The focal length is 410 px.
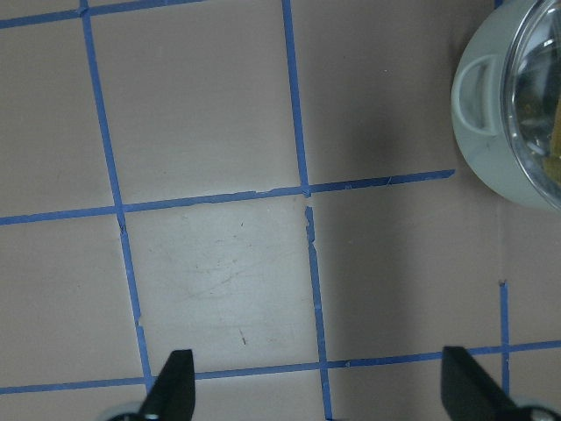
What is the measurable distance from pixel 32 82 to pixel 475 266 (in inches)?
23.37

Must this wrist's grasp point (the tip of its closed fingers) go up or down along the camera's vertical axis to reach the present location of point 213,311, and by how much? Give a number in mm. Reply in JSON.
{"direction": "down", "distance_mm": 73}

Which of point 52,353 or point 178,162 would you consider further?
point 52,353

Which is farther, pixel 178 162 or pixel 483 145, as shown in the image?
pixel 178 162

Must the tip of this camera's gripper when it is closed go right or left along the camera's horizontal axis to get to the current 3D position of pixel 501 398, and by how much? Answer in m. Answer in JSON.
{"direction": "right", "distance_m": 0.048}

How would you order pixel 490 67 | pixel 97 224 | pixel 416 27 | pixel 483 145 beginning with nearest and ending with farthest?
pixel 490 67 → pixel 483 145 → pixel 416 27 → pixel 97 224

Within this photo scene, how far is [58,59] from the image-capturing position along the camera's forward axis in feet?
1.599

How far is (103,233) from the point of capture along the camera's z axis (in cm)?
52.1

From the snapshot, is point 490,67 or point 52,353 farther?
point 52,353

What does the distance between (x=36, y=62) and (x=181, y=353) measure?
49.1 centimetres

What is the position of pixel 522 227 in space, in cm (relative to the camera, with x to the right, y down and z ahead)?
(29.9, 1.9, 50.7)

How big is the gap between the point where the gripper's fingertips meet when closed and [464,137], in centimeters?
35.1

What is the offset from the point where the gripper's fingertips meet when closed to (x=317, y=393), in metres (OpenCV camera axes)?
(0.035, 0.188, 0.390)

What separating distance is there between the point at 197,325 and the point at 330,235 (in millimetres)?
212

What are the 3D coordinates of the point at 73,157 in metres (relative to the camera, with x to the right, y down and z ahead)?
(-0.261, -0.068, 0.506)

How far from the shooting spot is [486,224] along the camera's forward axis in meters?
0.507

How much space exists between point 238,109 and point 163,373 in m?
0.405

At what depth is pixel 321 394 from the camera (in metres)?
0.550

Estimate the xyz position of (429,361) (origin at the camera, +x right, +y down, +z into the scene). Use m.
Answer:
(0.194, 0.198, 0.538)

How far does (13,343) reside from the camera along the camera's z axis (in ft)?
1.802

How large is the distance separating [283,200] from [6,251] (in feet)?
1.205

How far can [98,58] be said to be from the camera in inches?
19.14

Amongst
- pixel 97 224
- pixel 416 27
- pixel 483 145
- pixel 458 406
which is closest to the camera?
pixel 458 406

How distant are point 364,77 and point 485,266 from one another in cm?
28.1

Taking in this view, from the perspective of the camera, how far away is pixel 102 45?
1.587ft

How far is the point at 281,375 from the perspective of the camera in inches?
21.53

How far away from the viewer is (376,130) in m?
0.492
